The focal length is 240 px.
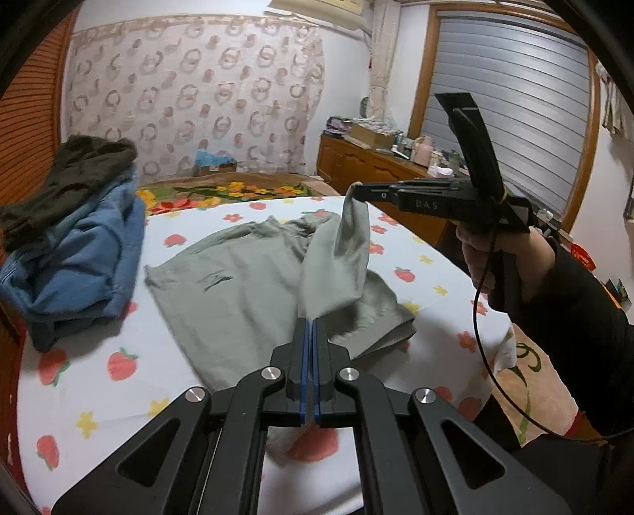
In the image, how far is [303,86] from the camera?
1.709m

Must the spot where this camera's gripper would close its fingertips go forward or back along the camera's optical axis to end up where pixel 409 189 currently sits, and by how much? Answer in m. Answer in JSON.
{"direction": "forward", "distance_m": 0.039}

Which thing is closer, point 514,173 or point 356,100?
point 514,173

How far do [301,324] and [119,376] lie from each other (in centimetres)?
17.5

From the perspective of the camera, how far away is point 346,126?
186.2 centimetres

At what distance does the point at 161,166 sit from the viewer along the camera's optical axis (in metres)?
1.618

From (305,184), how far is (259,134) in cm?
81.7

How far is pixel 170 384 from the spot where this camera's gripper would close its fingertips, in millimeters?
131

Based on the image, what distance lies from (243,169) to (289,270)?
1.955 m

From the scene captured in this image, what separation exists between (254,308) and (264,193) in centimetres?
110.9

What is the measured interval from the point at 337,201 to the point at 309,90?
1.851m

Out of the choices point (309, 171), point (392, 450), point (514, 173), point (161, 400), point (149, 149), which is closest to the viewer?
point (392, 450)

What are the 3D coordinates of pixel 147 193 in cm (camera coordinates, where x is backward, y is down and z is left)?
(-103.9, -38.8, 84.2)

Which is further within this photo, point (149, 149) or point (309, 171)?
point (309, 171)

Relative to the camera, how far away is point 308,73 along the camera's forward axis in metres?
1.652

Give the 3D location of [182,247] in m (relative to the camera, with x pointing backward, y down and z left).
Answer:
(-0.311, -0.028, 0.177)

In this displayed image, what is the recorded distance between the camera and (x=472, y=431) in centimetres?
4.6

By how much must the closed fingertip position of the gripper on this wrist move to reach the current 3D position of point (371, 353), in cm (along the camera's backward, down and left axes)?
(-9.4, 4.8, -5.9)

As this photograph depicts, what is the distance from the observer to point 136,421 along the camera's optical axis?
12.5 cm

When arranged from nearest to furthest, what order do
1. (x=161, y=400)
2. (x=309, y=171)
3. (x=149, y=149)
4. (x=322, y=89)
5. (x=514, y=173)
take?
(x=161, y=400), (x=514, y=173), (x=149, y=149), (x=322, y=89), (x=309, y=171)

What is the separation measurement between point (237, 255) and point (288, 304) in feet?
0.339

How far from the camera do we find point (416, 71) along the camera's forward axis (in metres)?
1.429

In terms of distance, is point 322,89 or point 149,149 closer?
point 149,149

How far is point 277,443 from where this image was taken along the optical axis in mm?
137

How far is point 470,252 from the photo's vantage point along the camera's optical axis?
0.187m

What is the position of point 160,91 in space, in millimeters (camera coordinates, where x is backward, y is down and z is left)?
(-1243, -1329, 1133)

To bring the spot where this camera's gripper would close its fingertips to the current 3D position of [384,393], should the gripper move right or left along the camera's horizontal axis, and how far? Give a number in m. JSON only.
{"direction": "right", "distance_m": 0.023}
